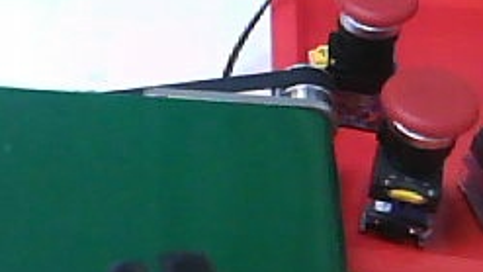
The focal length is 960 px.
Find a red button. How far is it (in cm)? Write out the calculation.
Pixel: (431, 102)
Opposite edges: (390, 81), (474, 123)
Size in the image = √((474 − 390)² + (123 − 81)²) = 94 px
Physical size ≈ 3.6 cm
Distance = focal length × physical size / size in the image = 960 × 3.6 / 94 = 36.8 cm
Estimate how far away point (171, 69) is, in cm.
50.6
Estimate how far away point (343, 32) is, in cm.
44.1
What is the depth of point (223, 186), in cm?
35.9
